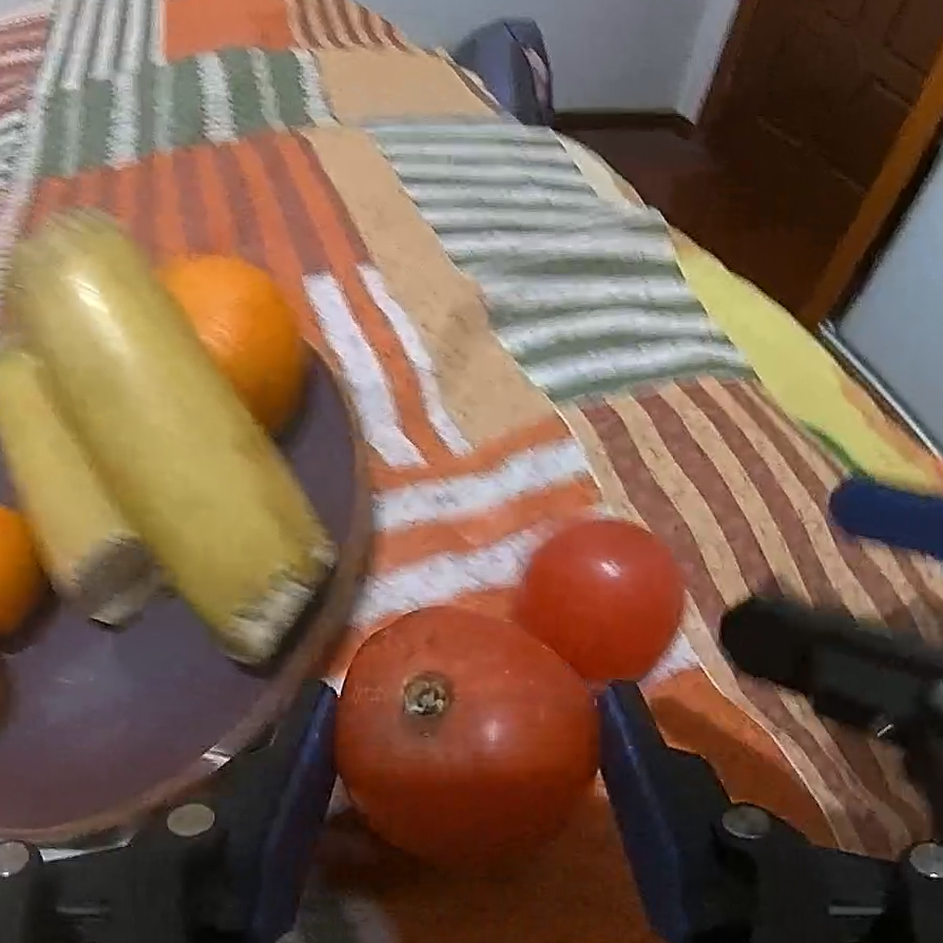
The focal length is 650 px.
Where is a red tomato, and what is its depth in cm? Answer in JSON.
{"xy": [467, 738], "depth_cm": 9.8}
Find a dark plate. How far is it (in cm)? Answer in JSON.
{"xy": [110, 725], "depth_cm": 14.1}
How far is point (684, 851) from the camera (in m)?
0.07
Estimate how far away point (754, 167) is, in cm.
167.5
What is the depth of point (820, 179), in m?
1.50
